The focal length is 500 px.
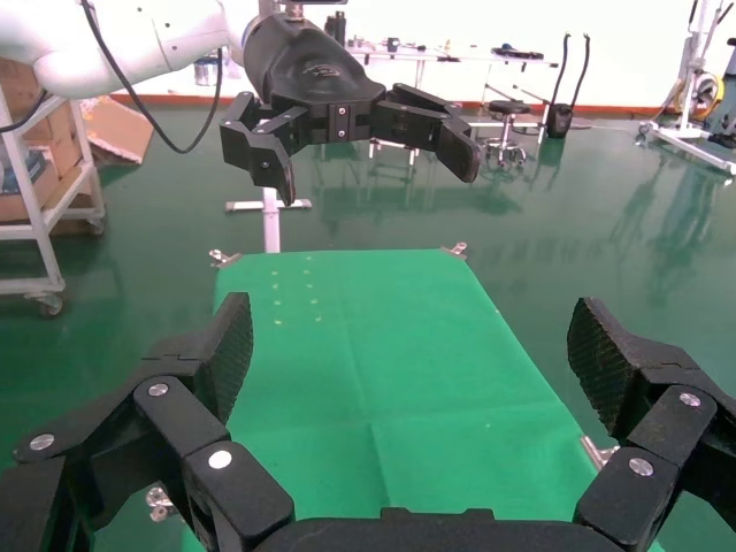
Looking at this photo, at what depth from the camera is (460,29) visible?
4068 millimetres

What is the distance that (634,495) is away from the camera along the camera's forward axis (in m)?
0.075

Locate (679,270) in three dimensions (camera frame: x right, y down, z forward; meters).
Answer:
(1.610, -0.027, 2.532)

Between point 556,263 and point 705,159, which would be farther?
point 705,159

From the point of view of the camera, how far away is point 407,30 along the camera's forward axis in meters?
4.030

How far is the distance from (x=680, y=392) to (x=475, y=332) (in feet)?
3.144

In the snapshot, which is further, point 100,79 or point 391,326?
point 391,326

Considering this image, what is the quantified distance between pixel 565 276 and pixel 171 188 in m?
2.284

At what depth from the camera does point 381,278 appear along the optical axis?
1.222 meters

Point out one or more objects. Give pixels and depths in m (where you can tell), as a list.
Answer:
- white metal shelving trolley [0,230]: 1.733 m
- black wheeled stool [507,115]

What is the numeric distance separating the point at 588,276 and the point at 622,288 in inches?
6.58

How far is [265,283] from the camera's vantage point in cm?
121.4

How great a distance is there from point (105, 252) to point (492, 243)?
6.420 feet

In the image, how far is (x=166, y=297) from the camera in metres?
2.063

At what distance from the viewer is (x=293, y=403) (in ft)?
2.886

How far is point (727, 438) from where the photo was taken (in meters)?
0.094

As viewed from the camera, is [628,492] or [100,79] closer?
[628,492]

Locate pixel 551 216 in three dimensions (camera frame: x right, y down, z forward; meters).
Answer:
(1.122, -0.362, 3.033)
